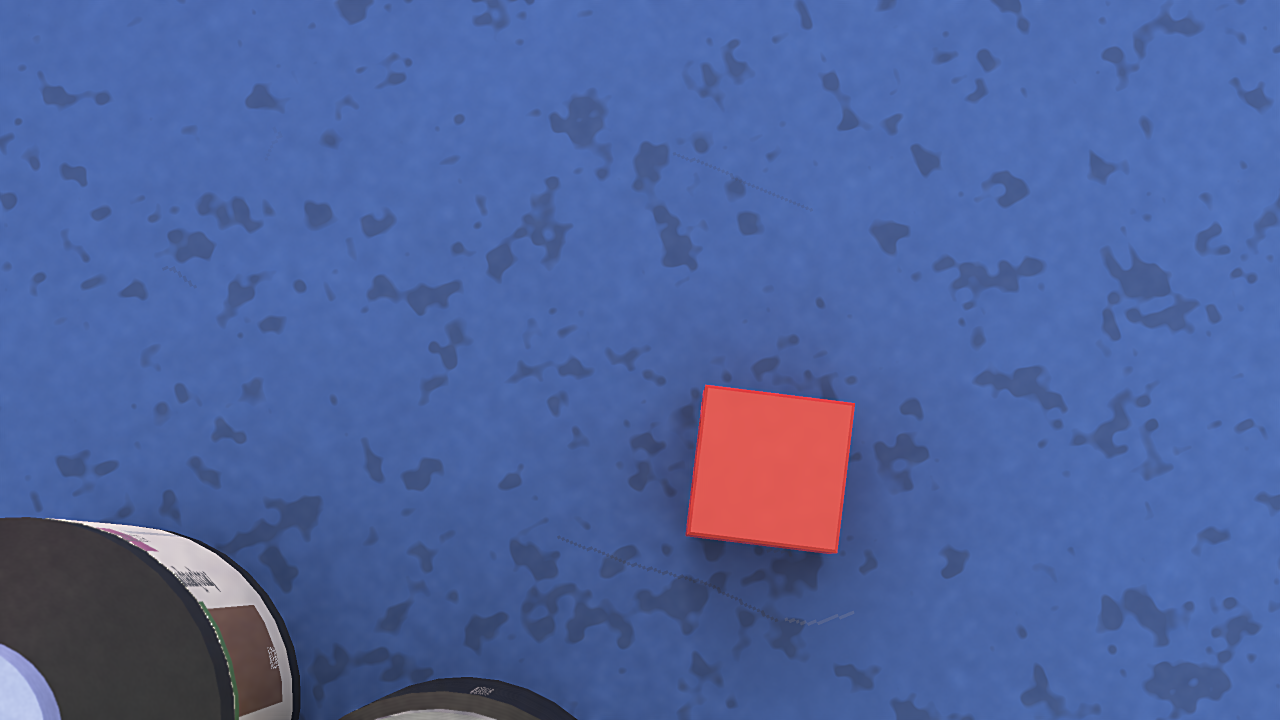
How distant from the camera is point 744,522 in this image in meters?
0.59

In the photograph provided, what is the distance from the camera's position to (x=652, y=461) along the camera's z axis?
62.0 centimetres

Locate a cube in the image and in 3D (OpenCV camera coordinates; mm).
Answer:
[770,469], at (25, 21, 591)

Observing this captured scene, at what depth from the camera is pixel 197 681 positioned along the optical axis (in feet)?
1.63

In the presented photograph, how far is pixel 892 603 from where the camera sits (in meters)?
0.62

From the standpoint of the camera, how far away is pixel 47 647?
0.48 metres

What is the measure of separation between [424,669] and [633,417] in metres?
0.07

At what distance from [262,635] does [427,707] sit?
5.4cm

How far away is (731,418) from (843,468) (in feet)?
0.08

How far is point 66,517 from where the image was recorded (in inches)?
24.38

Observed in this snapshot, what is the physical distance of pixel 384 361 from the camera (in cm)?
62.1

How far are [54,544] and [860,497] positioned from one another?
7.25 inches

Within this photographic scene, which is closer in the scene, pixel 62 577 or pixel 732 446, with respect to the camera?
pixel 62 577

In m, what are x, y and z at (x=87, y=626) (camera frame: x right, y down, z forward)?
(-0.086, 0.042, 0.484)

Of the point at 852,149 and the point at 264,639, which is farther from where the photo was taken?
the point at 852,149

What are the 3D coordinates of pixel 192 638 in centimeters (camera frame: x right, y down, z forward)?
(-7.2, 4.5, 50.0)

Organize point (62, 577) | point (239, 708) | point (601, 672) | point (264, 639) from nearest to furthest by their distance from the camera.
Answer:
point (62, 577), point (239, 708), point (264, 639), point (601, 672)

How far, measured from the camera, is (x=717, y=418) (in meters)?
0.59
